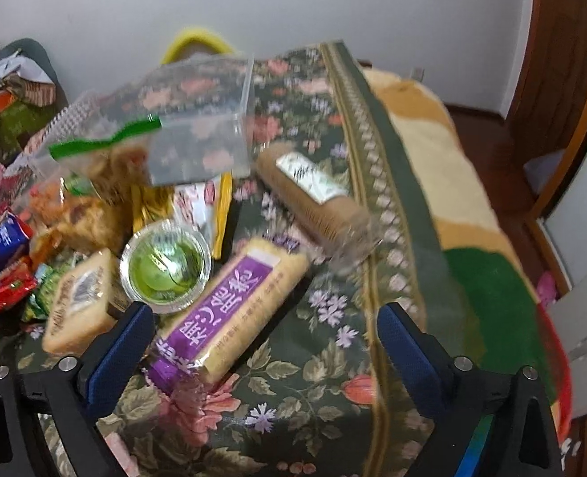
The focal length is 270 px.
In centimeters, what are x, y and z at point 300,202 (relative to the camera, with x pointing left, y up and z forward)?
(-0.5, 2.4, 18.6)

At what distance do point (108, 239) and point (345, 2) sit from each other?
148.8 centimetres

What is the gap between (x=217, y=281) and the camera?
0.517 ft

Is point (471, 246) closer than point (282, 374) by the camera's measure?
No

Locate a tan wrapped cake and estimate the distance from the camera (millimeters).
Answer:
(80, 301), 121 millimeters

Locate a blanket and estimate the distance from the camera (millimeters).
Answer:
(443, 167), 258 millimeters

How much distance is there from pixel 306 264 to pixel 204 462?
130 millimetres

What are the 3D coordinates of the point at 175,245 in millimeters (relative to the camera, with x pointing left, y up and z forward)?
(70, -5, 155)

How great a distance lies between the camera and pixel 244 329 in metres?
0.139

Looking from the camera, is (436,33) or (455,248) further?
(436,33)

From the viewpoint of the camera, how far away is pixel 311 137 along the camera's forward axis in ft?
0.922

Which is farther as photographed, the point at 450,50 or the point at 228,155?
the point at 450,50

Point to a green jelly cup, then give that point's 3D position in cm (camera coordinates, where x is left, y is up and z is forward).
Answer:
[165, 268], at (7.4, -1.8, 14.8)

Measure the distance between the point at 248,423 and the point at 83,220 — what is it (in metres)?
0.202

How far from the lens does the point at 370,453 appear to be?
0.101 metres

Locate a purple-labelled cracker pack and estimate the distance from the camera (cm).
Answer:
(225, 315), 14.1 cm

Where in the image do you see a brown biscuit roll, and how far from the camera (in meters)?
(313,199), 0.178 meters

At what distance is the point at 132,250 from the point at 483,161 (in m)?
1.711

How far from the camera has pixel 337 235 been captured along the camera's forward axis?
0.167m

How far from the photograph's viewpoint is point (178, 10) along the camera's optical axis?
910 mm

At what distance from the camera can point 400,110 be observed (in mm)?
309

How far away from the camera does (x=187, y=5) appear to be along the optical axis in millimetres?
896
